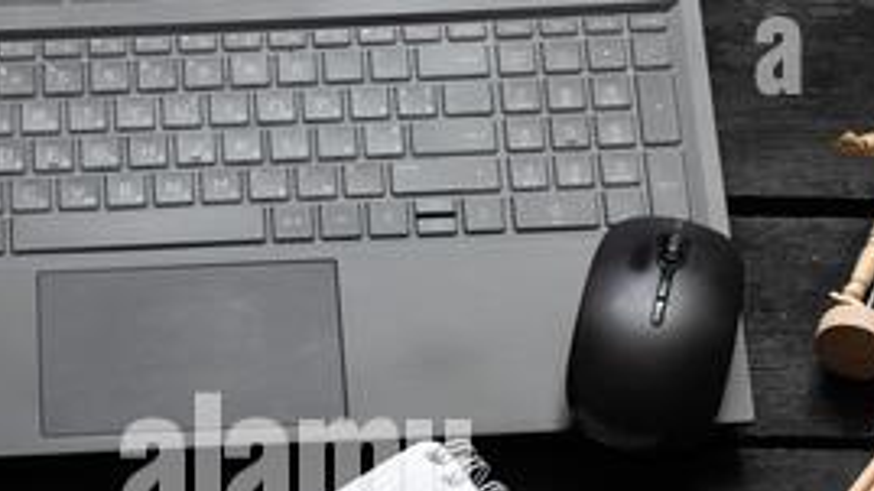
From the black wireless mouse located at <654, 336> to the laptop keyboard located at <248, 138> it is 16.8 cm.
Relative to the camera, the surface at <758, 216> sits at a depth of 118.9 cm.
The depth of the black wireless mouse is 110.4 cm.
The real-world distance between the surface at <758, 216> and the surface at <206, 401> is approximately 22.3 cm.
Measured in 3D, the distance from the surface at <690, 95> to the surface at <791, 160> is 5.5 cm.
The z-distance from the camera to the laptop keyboard is 115.9 cm.
The surface at <791, 160> is at a depth of 119.6 cm.
